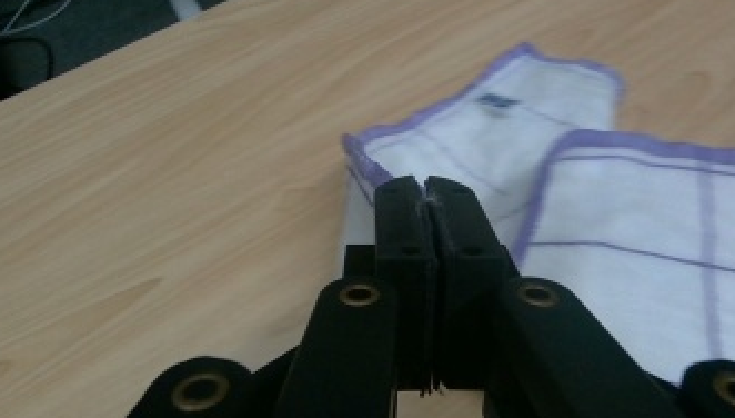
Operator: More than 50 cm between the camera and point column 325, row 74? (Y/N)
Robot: N
